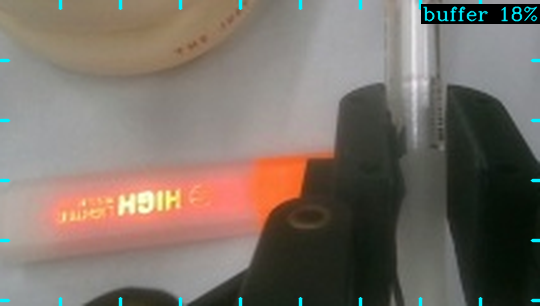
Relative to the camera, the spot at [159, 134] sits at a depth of 203 mm.
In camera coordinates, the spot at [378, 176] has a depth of 76 mm.
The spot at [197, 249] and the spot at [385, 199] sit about 126 mm from each other.
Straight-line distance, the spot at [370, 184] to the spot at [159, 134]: 138 mm.
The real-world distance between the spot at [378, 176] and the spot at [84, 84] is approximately 158 mm.
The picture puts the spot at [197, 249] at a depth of 192 mm.
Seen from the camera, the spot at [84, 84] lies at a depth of 208 mm.
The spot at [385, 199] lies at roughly 76 mm from the camera.
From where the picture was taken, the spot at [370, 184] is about 76 mm away.
